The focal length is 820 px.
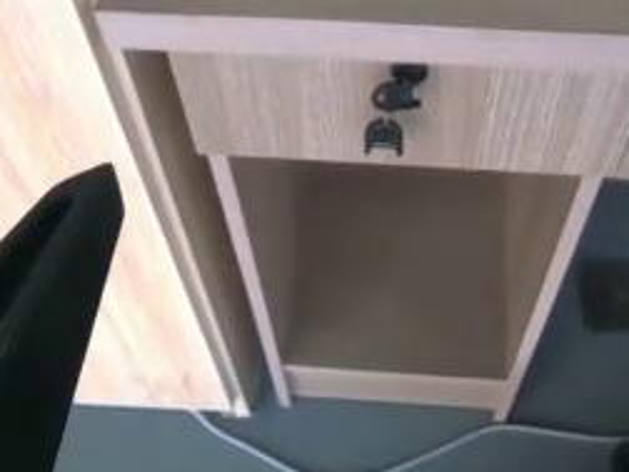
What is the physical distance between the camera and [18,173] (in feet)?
1.946

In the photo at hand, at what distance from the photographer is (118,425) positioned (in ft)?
3.455

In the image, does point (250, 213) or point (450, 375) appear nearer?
point (250, 213)

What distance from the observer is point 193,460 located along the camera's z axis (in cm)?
102.3

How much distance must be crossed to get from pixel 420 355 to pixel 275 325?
18.9 centimetres

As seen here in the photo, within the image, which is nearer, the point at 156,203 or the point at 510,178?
the point at 156,203

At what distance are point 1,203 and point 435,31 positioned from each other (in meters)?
0.367

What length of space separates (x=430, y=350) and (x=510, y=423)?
0.169 meters

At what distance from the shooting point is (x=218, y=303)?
30.97 inches

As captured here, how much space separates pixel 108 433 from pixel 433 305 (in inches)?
17.15

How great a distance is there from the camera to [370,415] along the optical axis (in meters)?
1.045

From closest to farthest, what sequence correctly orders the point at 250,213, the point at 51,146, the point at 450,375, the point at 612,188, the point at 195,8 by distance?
the point at 195,8 < the point at 51,146 < the point at 250,213 < the point at 450,375 < the point at 612,188

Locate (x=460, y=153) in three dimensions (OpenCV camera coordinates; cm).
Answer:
(9.8, -5.4, 54.9)

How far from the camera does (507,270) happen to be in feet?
3.191

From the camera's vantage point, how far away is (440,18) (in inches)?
17.26

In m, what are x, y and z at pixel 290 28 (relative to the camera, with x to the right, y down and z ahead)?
(-0.013, -0.111, 0.447)

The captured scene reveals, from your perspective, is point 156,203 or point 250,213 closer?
point 156,203

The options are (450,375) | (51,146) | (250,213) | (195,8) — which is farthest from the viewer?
(450,375)

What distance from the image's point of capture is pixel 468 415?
1.039 metres

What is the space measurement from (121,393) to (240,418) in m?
0.173

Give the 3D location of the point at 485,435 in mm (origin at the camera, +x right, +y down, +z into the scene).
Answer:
(213, 251, 1023)

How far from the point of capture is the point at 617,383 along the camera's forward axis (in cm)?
105.0

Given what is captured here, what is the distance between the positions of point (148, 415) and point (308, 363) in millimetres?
243
